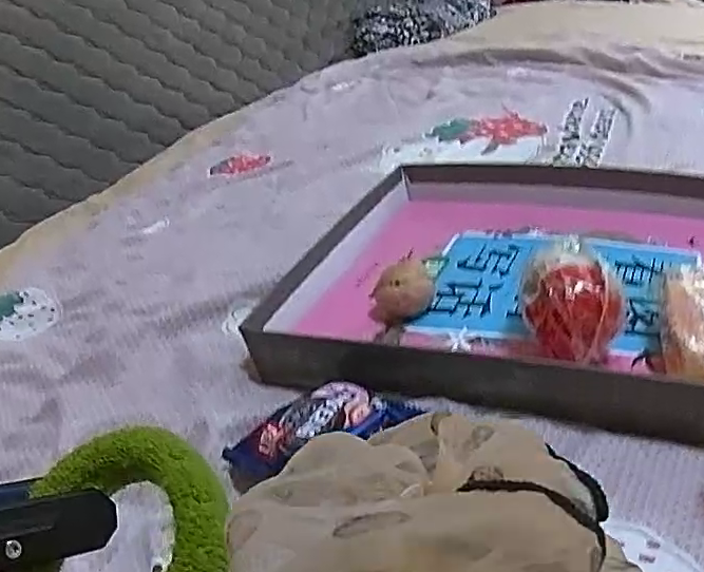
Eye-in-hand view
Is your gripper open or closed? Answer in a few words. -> Can't tell from this view
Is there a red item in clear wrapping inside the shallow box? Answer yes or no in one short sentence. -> Yes, a red item in clear wrapping is in the box.
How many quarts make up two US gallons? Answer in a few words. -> Eight quarts
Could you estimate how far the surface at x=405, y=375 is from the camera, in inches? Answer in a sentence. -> In camera coordinates, the surface at x=405, y=375 has a depth of 12.4in.
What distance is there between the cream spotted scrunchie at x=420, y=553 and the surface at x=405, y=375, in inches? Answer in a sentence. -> distance from the cream spotted scrunchie at x=420, y=553 to the surface at x=405, y=375 is roughly 9.1in
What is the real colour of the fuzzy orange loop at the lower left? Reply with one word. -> Green
